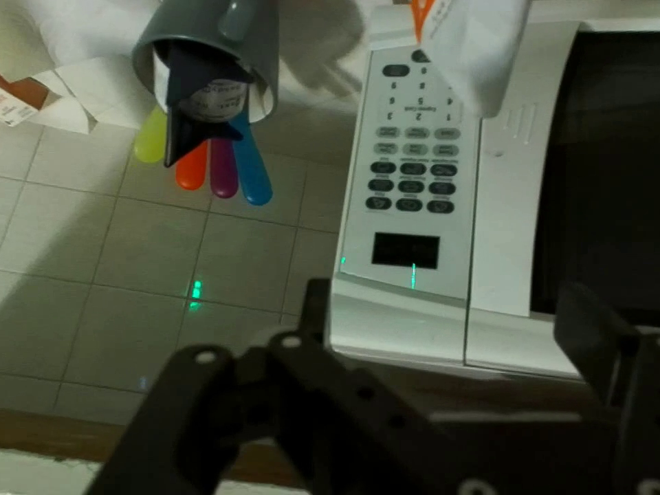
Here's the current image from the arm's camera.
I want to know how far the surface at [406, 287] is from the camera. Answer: 28.6 centimetres.
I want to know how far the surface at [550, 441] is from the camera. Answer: 8.8 centimetres.
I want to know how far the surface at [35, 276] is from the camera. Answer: 60.0 centimetres.
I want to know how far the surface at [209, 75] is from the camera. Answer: 30.4 centimetres.
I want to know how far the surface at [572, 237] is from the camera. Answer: 27.8 centimetres.
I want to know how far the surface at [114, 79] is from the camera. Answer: 55.9 centimetres.
